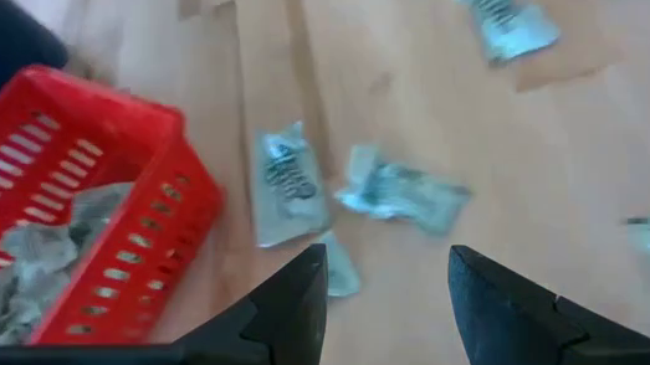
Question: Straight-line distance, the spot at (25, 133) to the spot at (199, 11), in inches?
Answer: 5.1 inches

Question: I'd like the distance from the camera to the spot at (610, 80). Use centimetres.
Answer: 16.1 centimetres

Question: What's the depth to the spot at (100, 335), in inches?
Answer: 6.0 inches

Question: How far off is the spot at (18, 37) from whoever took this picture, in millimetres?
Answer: 233 millimetres

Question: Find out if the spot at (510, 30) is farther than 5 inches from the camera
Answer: yes

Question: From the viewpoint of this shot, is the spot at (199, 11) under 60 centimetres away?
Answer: yes

